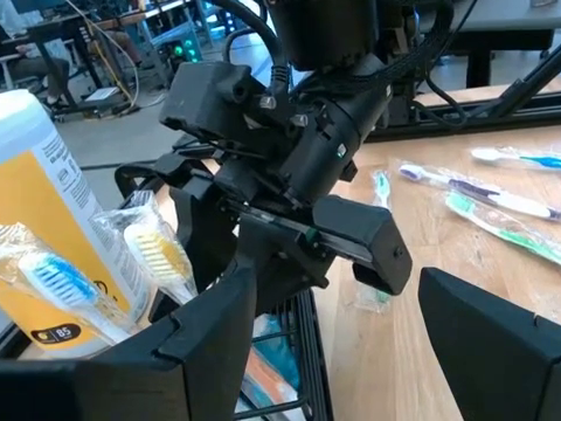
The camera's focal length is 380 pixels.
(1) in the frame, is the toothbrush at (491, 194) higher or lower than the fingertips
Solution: The toothbrush at (491, 194) is higher in the frame.
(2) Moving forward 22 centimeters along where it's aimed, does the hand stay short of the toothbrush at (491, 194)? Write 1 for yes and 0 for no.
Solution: 1
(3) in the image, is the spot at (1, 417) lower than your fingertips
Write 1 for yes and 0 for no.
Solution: 1.
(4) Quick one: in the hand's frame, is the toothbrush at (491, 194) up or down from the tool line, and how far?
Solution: Move 6.4 centimeters down.
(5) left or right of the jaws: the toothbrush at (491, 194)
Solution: Right for the toothbrush at (491, 194).
